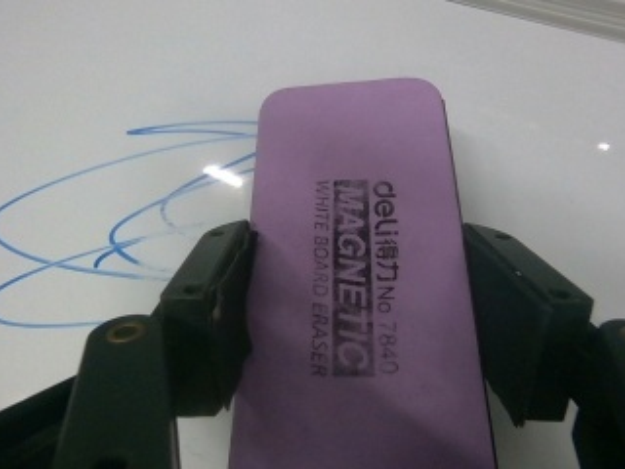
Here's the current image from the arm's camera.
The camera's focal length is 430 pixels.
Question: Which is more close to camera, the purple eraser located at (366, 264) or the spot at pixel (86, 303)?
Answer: purple eraser located at (366, 264)

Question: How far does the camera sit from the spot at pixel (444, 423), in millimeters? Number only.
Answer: 72

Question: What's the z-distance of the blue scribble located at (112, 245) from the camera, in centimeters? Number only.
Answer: 13.8

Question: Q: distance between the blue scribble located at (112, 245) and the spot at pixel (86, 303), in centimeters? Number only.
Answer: 2.0

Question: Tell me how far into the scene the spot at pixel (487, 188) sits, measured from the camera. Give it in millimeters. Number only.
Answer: 132

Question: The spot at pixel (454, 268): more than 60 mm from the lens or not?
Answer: yes

